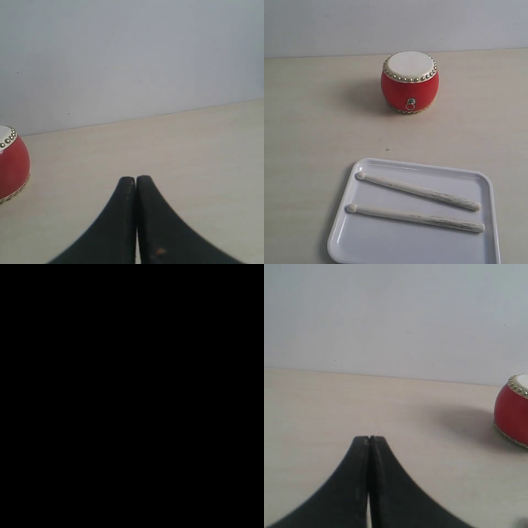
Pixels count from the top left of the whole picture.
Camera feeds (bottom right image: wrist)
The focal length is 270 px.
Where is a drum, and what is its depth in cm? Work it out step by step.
Pixel: (523, 412)
Endpoints: (520, 374), (520, 444)
Size in the image = 444 - 374 = 70 px
Actual size ~ 13.1 cm
Distance = focal length * actual size / size in the image = 270 * 13.1 / 70 = 50.5 cm
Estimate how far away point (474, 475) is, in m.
0.414
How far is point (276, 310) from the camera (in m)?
0.634
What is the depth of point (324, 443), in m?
0.447
